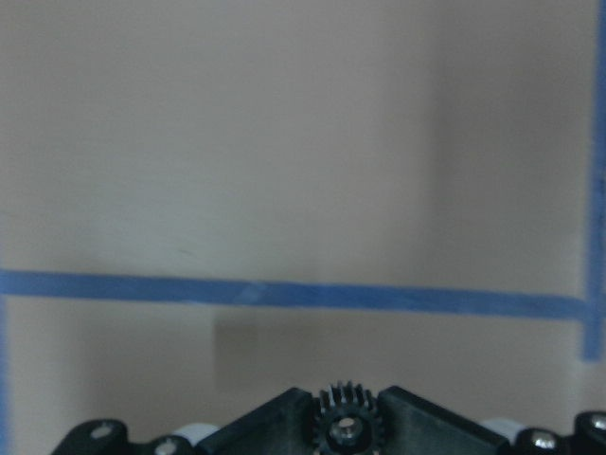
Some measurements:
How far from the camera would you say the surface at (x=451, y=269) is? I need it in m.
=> ~0.183 metres.
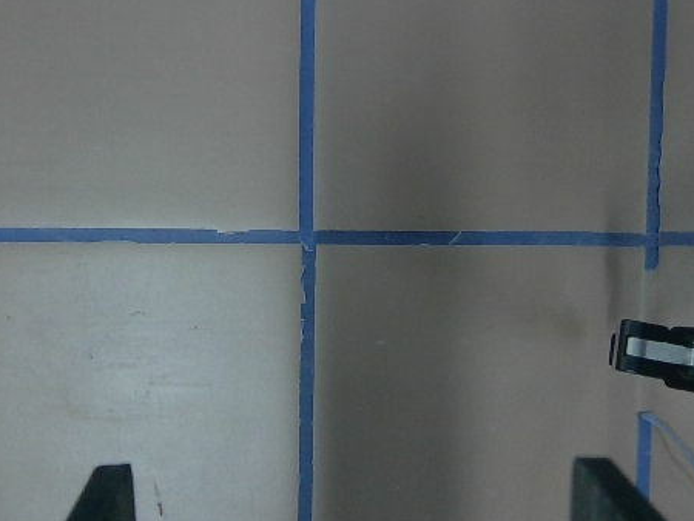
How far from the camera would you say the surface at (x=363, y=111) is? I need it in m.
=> ~0.494 metres.
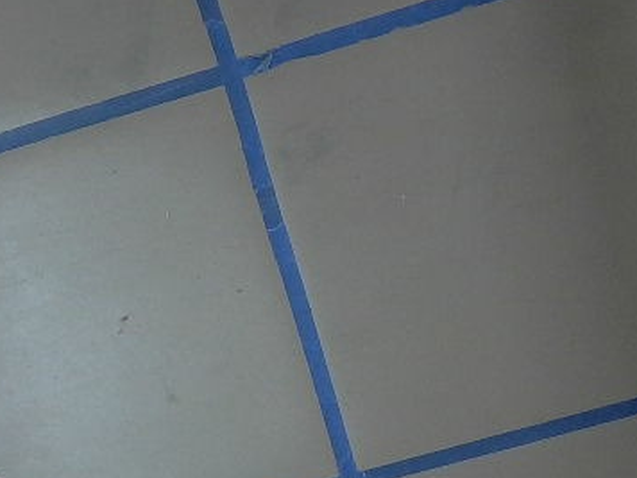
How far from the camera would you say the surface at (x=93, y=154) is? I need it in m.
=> ~0.428 metres.
